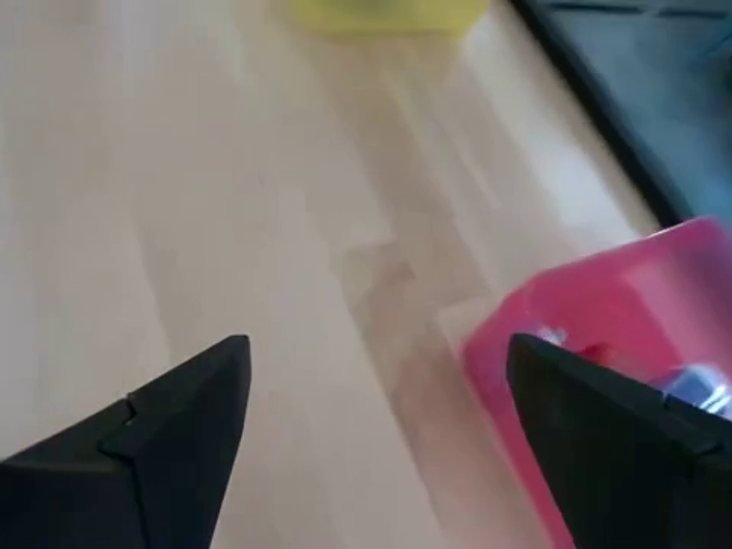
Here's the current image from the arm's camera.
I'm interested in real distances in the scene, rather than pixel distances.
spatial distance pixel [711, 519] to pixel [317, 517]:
18.0 centimetres.
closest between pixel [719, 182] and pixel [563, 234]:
Pixel [563, 234].
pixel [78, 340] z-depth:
20.4 centimetres.
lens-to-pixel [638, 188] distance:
41.7 centimetres.
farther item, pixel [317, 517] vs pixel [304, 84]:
Pixel [304, 84].
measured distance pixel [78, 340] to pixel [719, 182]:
270.5 centimetres.
